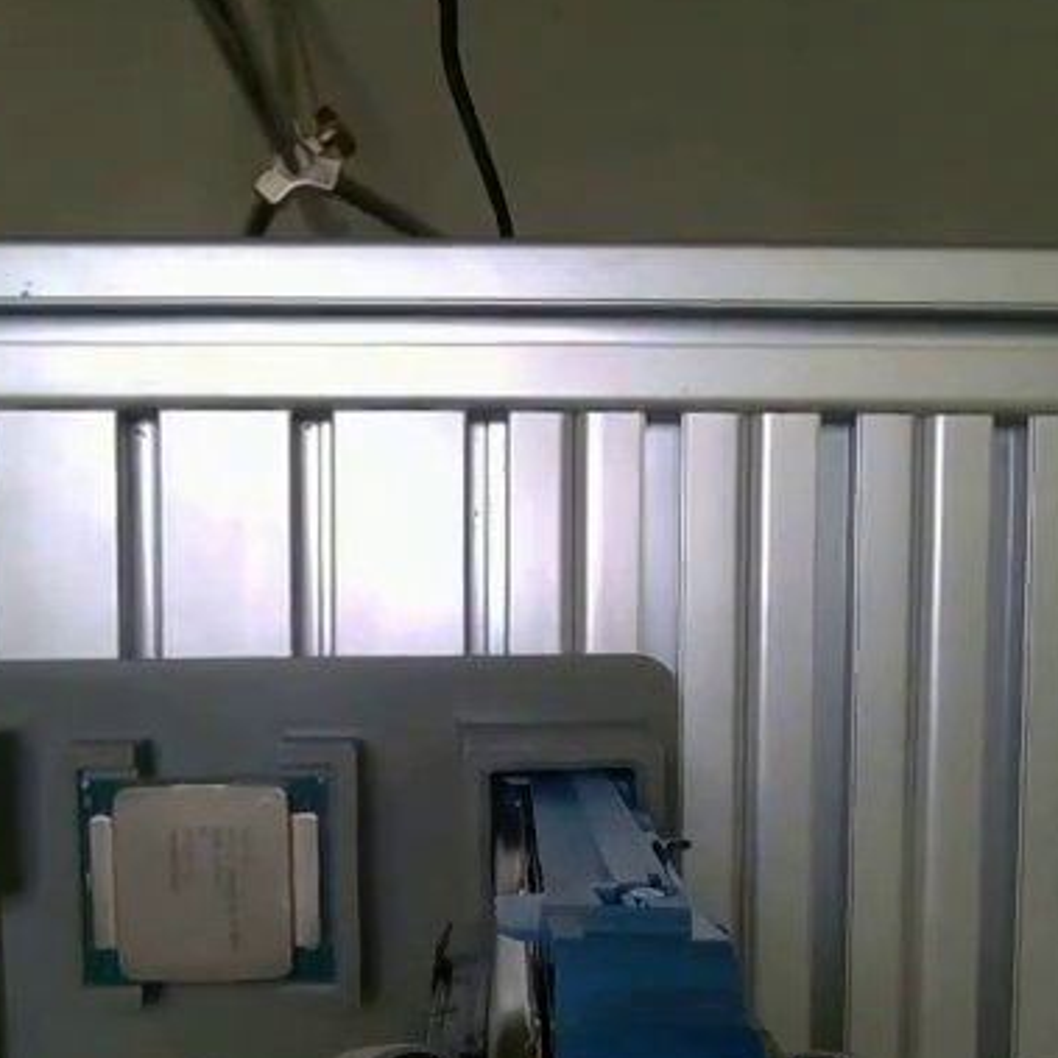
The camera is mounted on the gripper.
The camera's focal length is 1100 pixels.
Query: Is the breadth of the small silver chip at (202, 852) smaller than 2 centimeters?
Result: nope
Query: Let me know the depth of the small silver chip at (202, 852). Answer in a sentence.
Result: From the lens, the small silver chip at (202, 852) is about 22.9 centimeters away.
